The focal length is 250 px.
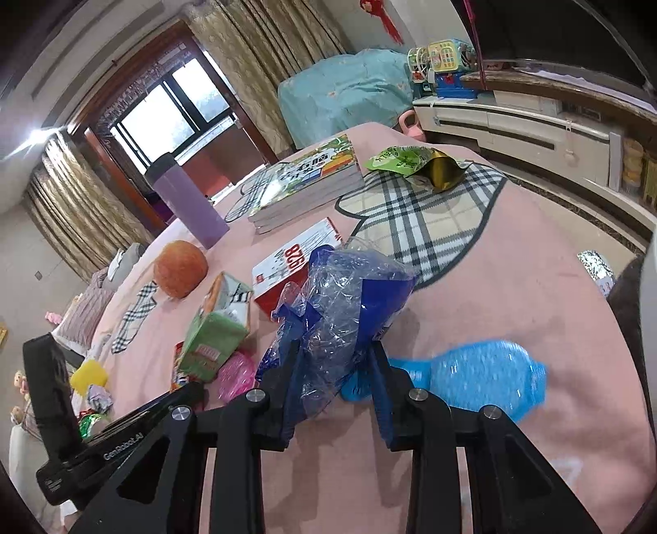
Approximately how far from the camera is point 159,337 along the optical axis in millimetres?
303

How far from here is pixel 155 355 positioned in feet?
0.906

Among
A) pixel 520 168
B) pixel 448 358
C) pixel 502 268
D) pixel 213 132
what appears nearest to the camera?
pixel 448 358

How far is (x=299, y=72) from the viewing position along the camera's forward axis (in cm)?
159.2

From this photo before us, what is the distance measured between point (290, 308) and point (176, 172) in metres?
0.378

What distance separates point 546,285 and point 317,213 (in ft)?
0.823

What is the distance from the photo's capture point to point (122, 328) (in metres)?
0.415

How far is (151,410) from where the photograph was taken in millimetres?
123

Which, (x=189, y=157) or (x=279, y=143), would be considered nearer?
(x=279, y=143)

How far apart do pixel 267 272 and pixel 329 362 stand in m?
0.118

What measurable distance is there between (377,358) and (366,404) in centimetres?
4.2

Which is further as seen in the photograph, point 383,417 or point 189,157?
point 189,157

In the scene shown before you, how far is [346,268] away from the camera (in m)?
0.124

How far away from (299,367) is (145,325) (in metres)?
0.422

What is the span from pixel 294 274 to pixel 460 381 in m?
0.136

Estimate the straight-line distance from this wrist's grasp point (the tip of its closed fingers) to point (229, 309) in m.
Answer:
0.081

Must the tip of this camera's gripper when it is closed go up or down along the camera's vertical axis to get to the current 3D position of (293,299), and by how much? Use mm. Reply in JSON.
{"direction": "up", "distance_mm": 27}

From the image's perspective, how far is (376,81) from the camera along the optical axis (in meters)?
1.159

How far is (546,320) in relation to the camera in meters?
0.098

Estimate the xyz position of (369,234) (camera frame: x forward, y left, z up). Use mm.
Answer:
(220, -32, 42)

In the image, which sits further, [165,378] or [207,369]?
[165,378]

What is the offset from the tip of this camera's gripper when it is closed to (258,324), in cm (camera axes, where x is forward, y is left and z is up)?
(8.4, 6.8, -0.1)

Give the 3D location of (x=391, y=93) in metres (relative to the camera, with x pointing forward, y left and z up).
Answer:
(1.180, -0.341, 1.130)

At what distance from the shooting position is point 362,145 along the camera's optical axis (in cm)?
38.2

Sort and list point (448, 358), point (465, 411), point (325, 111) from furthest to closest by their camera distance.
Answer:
point (325, 111) > point (448, 358) > point (465, 411)

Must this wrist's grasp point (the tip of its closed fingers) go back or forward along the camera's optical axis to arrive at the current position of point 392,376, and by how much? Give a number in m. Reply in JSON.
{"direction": "back", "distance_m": 0.040}

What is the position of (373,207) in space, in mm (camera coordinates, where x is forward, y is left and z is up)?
(246, -39, 75)
